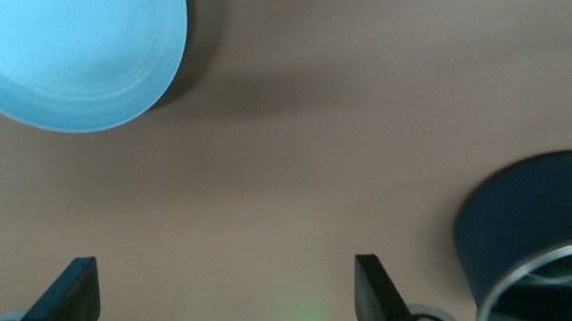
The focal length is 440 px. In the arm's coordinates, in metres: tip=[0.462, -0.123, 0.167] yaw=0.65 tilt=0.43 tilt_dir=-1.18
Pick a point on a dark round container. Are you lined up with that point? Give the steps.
Dark round container: pixel (535, 227)
Going straight down, the gripper lands at: (267, 62)
Gap right in the image ≈ 0.187 m
Gap up in the image ≈ -0.084 m
Image right, in the arm's axes = (cos(yaw), sin(yaw)) = (cos(0.65), sin(0.65)) = (0.796, 0.605)
Image up, in the arm's axes = (-sin(yaw), cos(yaw)) = (-0.605, 0.796)
Move = gap right × image right + gap up × image up = 0.187 × (0.796, 0.605) + (-0.084) × (-0.605, 0.796) = (0.200, 0.046) m
New position = tip + move = (0.462, -0.123) + (0.200, 0.046) = (0.662, -0.077) m
Length of the move = √(0.200² + 0.046²) = 0.205 m
Lined up (within 0.02 m)? 0.205 ≥ 0.02, so no
